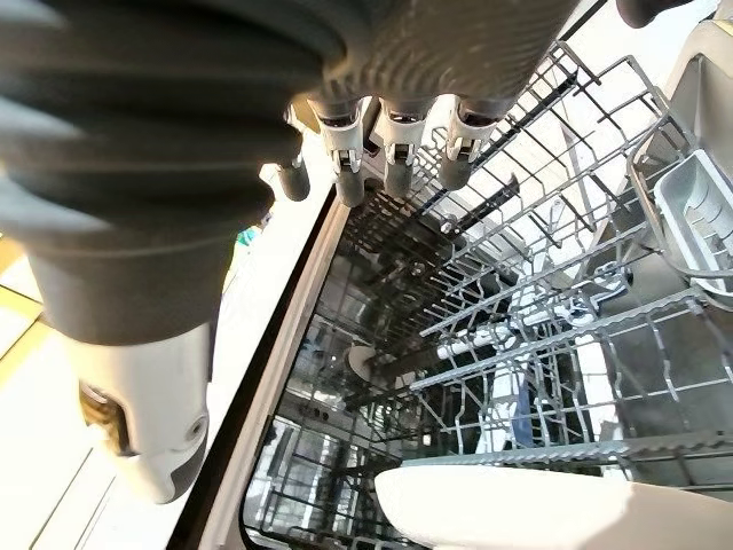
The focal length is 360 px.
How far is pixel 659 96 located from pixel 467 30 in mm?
305

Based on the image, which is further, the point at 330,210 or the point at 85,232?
the point at 330,210

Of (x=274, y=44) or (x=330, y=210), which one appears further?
(x=330, y=210)

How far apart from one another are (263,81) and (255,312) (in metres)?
0.238

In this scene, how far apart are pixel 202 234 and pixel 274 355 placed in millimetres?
231

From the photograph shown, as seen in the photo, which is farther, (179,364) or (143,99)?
(179,364)

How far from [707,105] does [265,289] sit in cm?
34.5

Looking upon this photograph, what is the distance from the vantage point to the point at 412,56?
65 millimetres

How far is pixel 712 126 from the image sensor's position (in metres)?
0.246

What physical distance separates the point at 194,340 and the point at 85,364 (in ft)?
0.051

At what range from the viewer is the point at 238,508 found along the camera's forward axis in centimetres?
22.5

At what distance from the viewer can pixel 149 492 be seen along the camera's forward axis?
8.0cm

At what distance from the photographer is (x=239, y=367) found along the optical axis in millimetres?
250

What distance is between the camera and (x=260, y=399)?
9.99 inches

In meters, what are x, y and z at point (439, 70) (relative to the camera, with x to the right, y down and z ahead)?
(0.017, -0.042, 0.070)

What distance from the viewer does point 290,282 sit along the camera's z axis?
0.301 meters

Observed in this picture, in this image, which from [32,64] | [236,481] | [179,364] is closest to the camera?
[32,64]

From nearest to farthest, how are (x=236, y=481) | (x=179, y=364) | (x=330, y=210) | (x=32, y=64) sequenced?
(x=32, y=64) → (x=179, y=364) → (x=236, y=481) → (x=330, y=210)

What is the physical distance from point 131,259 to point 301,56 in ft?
0.113

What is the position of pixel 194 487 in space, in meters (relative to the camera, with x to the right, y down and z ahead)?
(-0.093, 0.116, 0.213)

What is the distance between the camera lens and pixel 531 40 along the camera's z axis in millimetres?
63

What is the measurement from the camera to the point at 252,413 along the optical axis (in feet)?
0.809

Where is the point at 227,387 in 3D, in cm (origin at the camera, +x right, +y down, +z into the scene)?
(-8.2, 6.5, 24.0)
